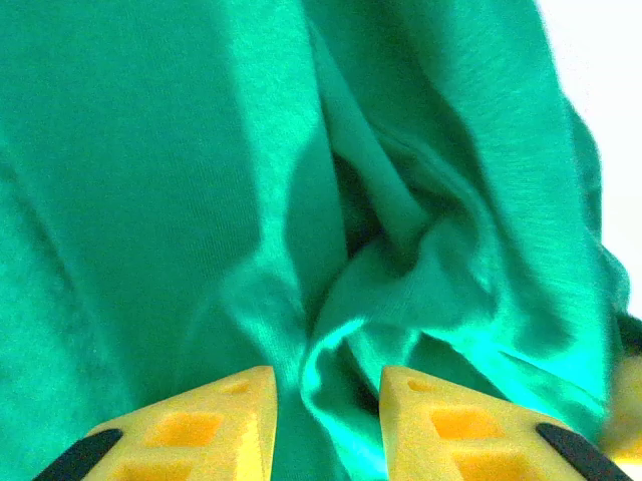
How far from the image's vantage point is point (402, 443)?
7.0cm

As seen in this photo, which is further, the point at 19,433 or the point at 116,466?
the point at 19,433

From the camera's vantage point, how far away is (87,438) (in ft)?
0.20

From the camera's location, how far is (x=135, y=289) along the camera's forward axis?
0.09 m

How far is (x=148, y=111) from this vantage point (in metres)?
0.09

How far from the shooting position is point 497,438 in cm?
6.1

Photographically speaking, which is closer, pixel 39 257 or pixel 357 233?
pixel 39 257

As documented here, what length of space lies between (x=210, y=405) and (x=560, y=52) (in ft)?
0.88

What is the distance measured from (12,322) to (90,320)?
15 mm

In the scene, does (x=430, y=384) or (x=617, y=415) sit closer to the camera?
(x=430, y=384)

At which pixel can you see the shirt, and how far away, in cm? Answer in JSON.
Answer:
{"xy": [401, 200], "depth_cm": 10.8}

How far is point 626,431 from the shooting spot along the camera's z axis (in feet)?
0.40

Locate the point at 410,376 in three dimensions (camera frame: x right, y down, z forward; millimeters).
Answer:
(19, 29, 83)

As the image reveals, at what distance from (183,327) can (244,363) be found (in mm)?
18

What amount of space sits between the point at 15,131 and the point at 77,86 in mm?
16

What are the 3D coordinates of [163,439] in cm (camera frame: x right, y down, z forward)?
(-2.7, 3.4, 6.6)

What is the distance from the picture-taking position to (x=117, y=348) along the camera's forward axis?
95 millimetres

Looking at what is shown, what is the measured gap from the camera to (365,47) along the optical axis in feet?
0.35
